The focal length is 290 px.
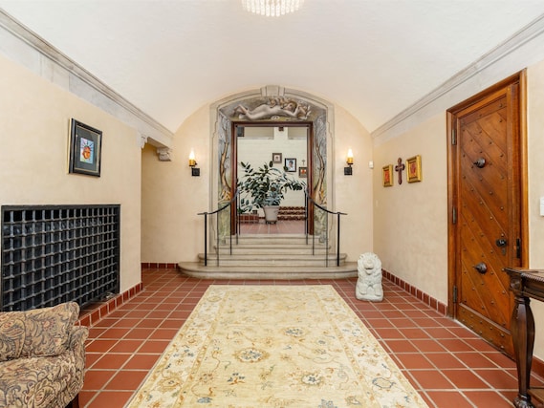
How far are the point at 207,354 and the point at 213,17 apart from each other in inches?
121

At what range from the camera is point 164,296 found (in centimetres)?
361

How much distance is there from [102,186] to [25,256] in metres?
1.12

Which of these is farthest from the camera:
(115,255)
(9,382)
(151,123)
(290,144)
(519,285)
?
(290,144)

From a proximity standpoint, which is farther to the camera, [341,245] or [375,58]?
[341,245]

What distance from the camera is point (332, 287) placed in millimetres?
3988

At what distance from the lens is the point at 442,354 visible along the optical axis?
2.26m

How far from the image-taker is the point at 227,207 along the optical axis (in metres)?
5.30

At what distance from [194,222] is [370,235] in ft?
10.2

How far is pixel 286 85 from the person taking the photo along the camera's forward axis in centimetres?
487

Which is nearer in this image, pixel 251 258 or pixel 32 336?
pixel 32 336

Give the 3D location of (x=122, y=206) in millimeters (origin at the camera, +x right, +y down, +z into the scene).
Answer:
(-1806, 35, 3451)

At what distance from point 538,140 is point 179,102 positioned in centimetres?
422

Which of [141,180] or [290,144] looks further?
[290,144]

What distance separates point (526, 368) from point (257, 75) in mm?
4344

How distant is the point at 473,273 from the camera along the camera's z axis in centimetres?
270

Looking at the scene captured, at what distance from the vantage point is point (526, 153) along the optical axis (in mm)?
2083

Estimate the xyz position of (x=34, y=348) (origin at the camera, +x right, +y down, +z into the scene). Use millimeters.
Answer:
(-1127, 686, 1349)

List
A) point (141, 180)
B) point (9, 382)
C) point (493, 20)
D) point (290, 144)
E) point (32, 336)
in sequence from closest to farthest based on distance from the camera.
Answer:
point (9, 382) < point (32, 336) < point (493, 20) < point (141, 180) < point (290, 144)

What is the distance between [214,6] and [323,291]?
3399mm

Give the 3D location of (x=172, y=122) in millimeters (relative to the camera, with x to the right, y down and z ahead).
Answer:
(-1654, -1350, 4752)

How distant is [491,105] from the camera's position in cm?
244

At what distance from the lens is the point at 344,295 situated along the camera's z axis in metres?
3.65
